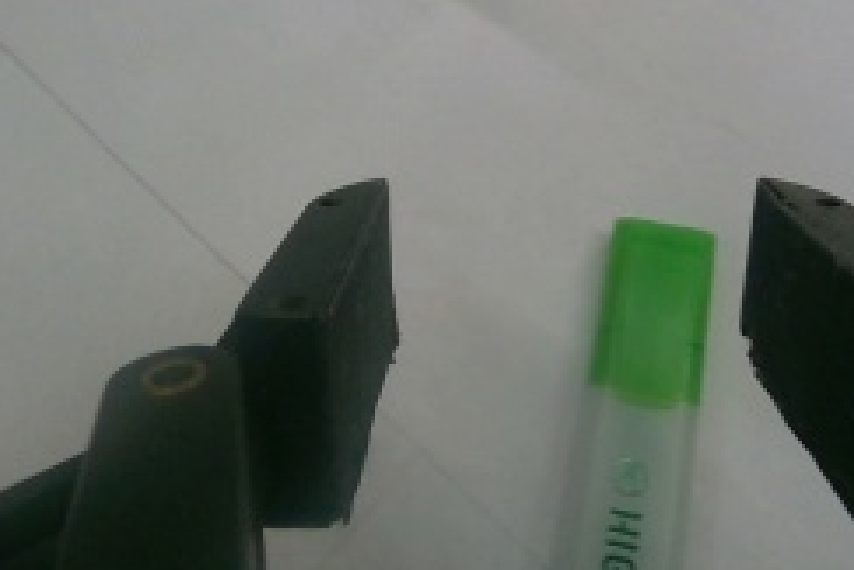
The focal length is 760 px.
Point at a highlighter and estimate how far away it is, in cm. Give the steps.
Location: (649, 421)
Opposite edges: (584, 415), (695, 428)
Span in the image = sqrt((695 - 584)**2 + (428 - 415)**2) = 112 px
Actual span ~ 2.3 cm
Depth = focal length * actual span / span in the image = 760 * 2.3 / 112 = 15.6 cm
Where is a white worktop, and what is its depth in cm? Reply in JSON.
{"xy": [26, 127], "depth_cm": 20.9}
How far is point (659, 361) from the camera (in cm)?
16.1
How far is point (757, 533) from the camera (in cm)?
16.0
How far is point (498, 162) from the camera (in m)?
0.196
